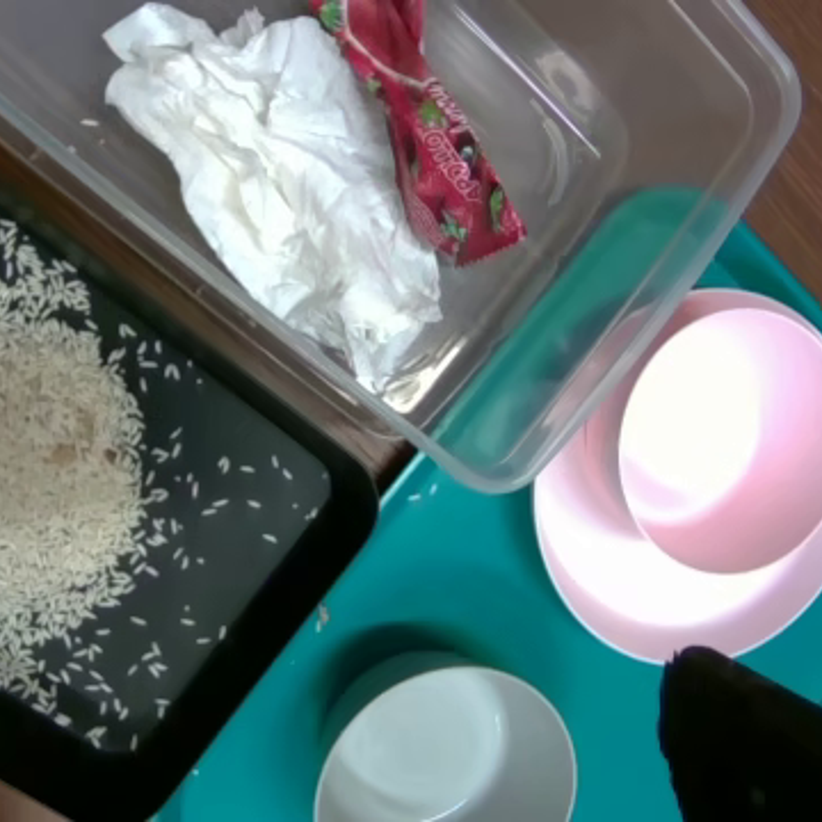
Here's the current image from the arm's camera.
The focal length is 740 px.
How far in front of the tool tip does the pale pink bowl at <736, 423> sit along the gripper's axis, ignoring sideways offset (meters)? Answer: About 0.268 meters.
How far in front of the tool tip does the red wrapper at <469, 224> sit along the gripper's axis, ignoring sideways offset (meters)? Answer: About 0.220 meters.
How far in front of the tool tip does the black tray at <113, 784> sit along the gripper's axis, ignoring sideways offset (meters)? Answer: About 0.153 meters.
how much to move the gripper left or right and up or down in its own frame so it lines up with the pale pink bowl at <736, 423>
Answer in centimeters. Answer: It's 21.8 centimeters to the right and 9.9 centimeters down.
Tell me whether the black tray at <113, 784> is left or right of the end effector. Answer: left
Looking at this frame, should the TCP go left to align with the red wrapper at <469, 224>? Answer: no
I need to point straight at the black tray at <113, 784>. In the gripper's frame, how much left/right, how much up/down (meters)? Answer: The in-plane displacement from the gripper axis to the black tray at <113, 784> amounts to 0.089 meters to the left and 0.223 meters down.
